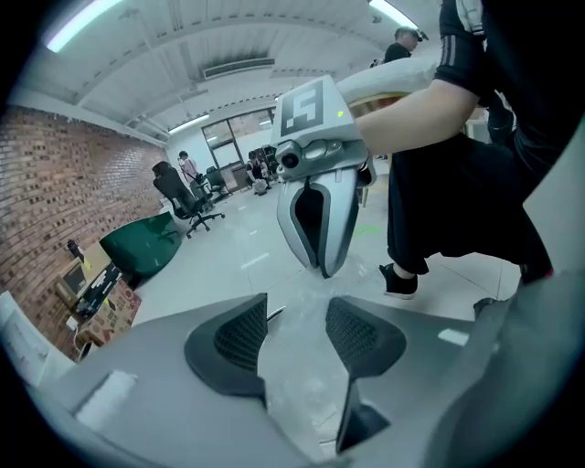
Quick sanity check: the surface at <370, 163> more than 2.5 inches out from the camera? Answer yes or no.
Yes
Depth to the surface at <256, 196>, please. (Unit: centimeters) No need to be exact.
~272 centimeters
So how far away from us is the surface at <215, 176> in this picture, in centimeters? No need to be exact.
~395 centimeters
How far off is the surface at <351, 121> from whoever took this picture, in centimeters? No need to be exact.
~9 centimeters
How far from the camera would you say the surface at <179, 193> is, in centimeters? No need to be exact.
~152 centimeters
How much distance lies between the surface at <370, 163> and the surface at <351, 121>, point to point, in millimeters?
~56 millimeters
